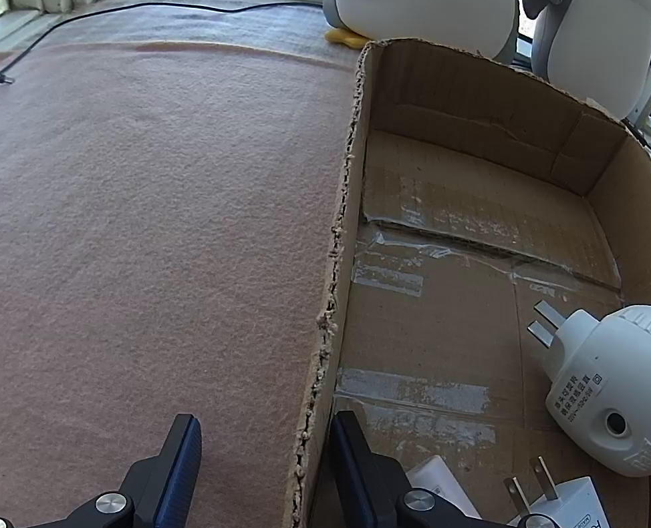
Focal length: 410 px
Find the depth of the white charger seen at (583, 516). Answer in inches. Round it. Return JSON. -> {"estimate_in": 4}
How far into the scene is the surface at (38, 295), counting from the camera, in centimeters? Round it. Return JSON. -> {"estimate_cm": 14}
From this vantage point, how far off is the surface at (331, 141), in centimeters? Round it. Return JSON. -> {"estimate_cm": 23}
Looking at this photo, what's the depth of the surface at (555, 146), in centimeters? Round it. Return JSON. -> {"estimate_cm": 22}
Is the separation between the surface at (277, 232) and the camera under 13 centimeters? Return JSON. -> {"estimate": false}
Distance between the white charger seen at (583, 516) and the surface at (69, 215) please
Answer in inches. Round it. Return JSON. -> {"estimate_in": 9}
